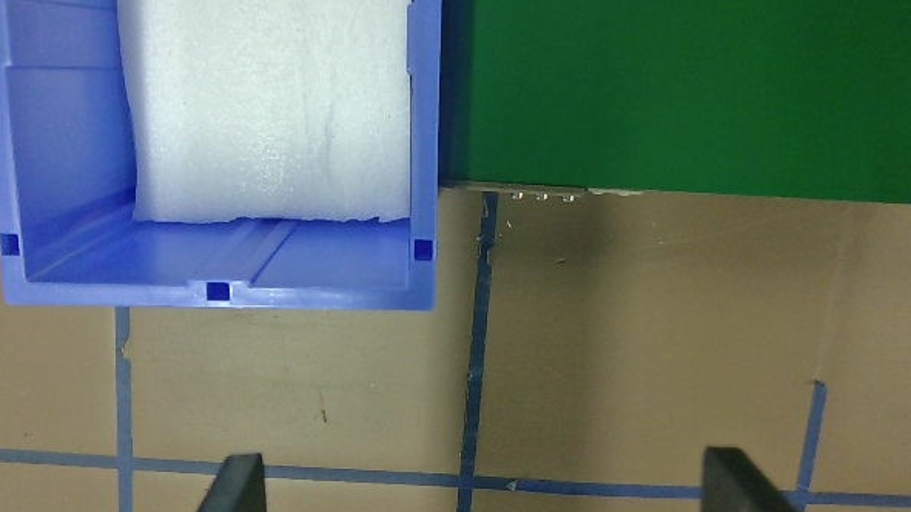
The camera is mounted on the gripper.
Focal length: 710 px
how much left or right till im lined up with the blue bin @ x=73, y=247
194 millimetres to the left
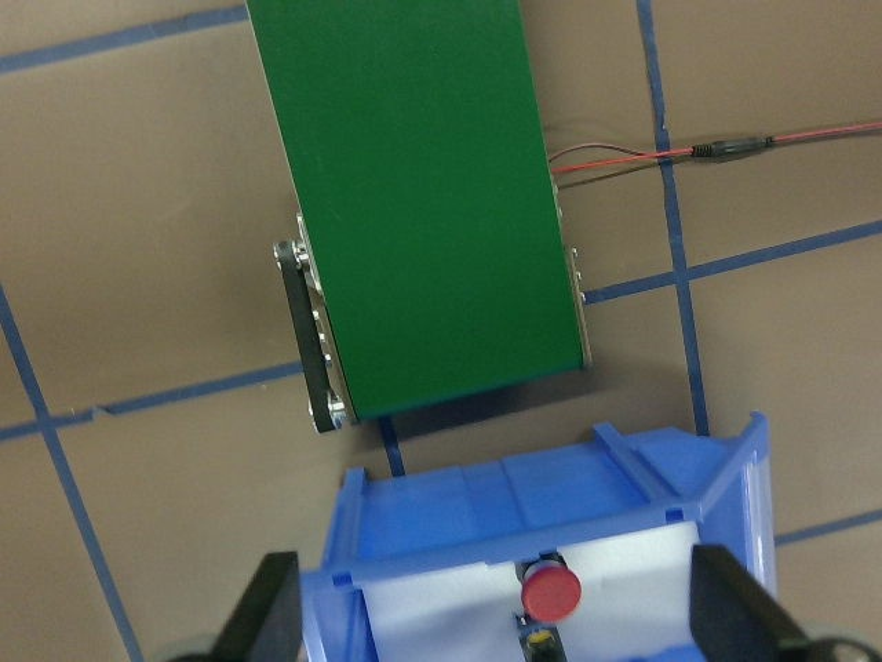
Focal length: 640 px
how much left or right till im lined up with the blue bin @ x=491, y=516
17 millimetres to the right
